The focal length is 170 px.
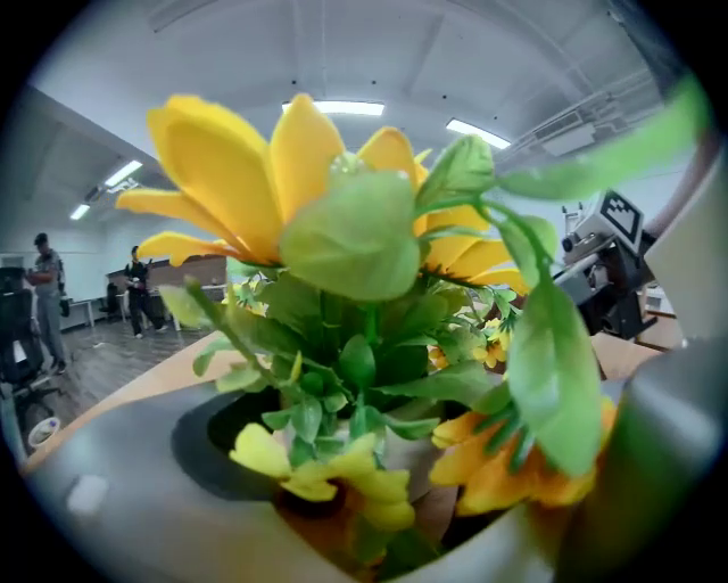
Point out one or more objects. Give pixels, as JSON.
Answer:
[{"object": "pale pot", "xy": [408, 458]}]

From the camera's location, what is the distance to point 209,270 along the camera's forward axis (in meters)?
2.777
